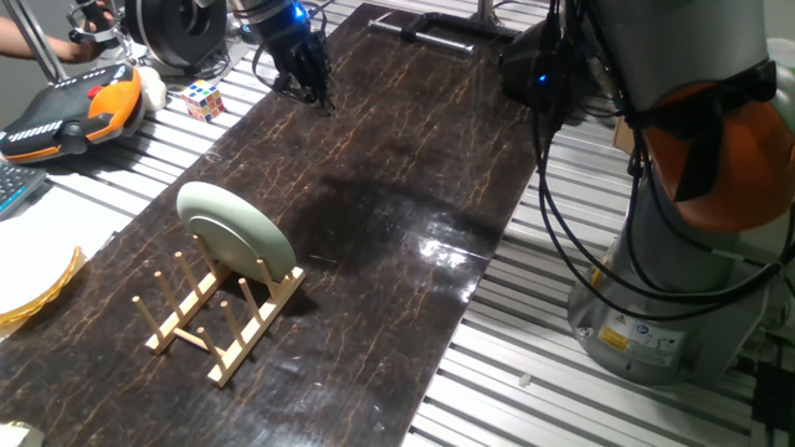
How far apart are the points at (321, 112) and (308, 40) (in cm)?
10.0
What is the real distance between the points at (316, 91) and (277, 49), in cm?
8.7
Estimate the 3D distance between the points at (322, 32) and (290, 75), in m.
0.09
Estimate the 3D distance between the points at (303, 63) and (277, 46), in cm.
4.5
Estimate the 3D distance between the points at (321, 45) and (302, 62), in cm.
6.7
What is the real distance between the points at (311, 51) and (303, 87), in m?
0.05
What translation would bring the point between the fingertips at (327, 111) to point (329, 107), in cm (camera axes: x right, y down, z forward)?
0.4, -0.5, -0.1
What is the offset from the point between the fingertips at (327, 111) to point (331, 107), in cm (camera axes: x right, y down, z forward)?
0.6, -0.5, -0.2
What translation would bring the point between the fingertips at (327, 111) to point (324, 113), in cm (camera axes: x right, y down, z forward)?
-0.1, 0.7, -1.7
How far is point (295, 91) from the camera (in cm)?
75.0
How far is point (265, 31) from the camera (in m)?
0.71
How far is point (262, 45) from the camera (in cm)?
72.7
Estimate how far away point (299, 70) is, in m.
0.76
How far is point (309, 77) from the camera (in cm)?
77.0
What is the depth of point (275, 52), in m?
0.73
